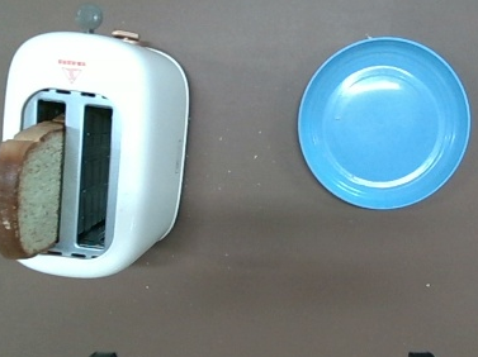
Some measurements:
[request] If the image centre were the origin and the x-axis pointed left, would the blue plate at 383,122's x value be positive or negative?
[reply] negative
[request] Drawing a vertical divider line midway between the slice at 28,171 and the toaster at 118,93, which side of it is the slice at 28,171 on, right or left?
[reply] left
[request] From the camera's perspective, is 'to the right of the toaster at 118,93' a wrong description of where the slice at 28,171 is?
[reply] yes
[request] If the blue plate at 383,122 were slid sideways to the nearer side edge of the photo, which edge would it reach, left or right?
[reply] right
